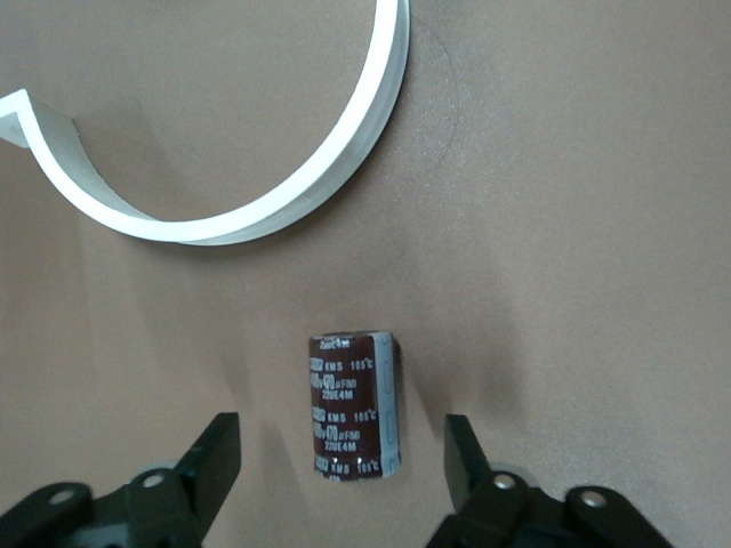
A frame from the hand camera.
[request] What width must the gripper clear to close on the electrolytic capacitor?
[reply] 2.8 cm
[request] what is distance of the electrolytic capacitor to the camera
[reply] 13.7 cm
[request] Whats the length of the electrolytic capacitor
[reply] 4.6 cm
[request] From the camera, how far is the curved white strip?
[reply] 14.7 cm
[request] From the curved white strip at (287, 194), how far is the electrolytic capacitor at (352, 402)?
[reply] 7.1 cm
